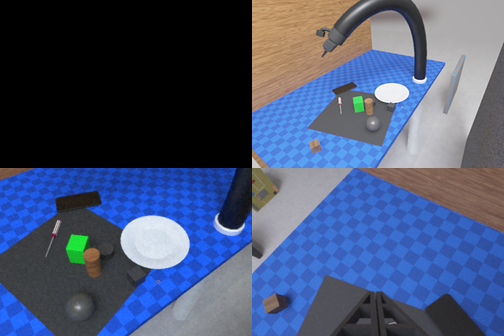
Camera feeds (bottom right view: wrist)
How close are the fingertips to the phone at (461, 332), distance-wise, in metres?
0.331

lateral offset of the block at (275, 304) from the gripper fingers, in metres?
left by 0.228

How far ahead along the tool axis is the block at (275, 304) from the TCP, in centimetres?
21.9

